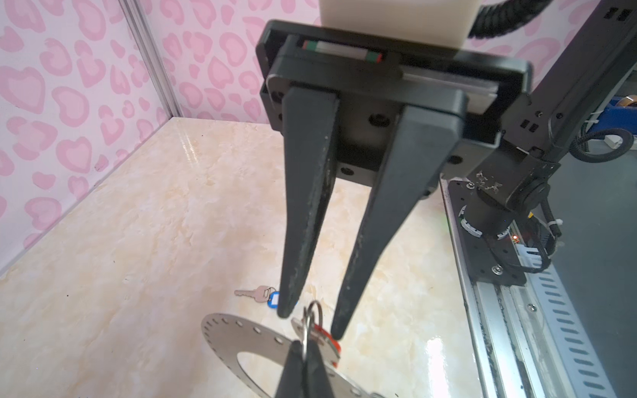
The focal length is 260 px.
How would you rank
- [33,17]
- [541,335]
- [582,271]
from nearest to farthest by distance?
[541,335] → [582,271] → [33,17]

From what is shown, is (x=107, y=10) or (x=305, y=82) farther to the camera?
(x=107, y=10)

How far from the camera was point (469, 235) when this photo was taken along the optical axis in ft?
1.39

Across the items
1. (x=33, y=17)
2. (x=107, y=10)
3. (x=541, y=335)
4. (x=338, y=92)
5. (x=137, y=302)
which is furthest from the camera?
(x=107, y=10)

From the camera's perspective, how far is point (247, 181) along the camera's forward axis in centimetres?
53.3

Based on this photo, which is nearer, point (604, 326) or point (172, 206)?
point (604, 326)

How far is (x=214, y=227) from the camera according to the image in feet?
1.47

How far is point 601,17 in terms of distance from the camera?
0.28m

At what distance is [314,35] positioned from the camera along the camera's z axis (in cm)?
10.1

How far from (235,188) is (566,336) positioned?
1.767 ft

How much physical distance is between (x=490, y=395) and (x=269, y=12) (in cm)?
72.7

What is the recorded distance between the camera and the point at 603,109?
11.72 inches

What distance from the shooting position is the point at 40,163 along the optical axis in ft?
1.48

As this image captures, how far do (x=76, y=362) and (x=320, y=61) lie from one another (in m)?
0.44

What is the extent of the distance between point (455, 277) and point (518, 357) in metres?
0.10

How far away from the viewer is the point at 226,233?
1.442 ft

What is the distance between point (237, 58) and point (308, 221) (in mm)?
693

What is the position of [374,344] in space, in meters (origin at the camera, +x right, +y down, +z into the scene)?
(0.068, 0.169, 0.321)

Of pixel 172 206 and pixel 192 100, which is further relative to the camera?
pixel 192 100

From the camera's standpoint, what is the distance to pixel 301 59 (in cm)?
9.7

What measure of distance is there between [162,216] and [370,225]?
1.608 feet

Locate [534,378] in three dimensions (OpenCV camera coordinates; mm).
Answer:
(240, 188, 300)

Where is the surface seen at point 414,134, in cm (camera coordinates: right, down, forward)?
(3.1, -2.0, 8.8)
